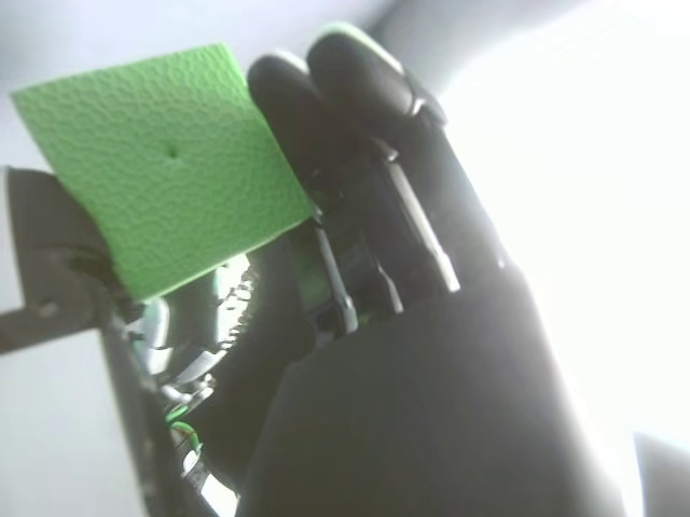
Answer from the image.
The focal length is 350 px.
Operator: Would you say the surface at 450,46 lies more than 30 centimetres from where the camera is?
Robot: Yes.
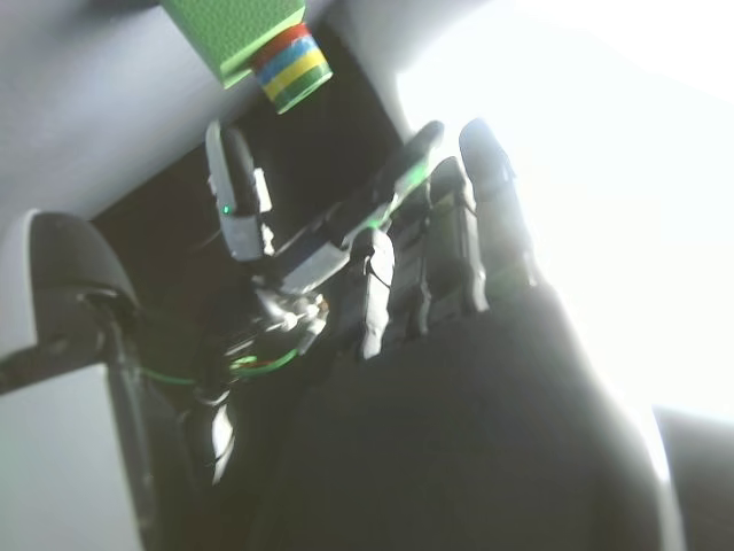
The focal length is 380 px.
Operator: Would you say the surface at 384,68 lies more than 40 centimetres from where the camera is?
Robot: Yes.
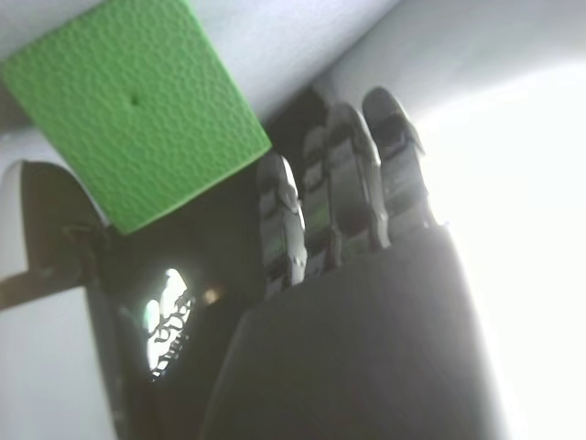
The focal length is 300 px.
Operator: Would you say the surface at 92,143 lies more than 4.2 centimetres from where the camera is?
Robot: Yes.
